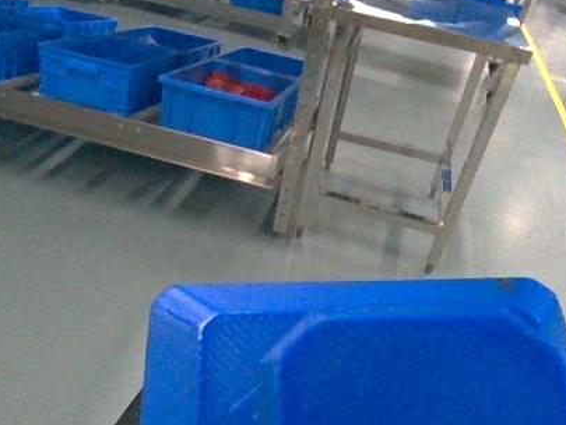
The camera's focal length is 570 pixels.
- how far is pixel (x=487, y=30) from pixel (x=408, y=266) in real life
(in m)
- About 0.79 m.
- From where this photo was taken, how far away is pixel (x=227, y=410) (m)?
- About 0.06 m.
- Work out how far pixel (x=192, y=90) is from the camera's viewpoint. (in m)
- About 1.66 m.
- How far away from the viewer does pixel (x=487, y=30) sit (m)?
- About 1.68 m.
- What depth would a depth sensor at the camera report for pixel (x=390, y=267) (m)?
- About 1.93 m.
